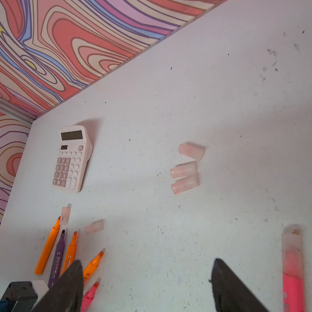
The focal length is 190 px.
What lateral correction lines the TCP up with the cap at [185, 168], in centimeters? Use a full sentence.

The lateral shift required before the jaws line up with the cap at [185, 168] is 6.4 cm to the right.

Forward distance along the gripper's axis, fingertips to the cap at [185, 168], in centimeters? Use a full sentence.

For the fingertips to be even with the cap at [185, 168], the arm must advance 18.3 cm.

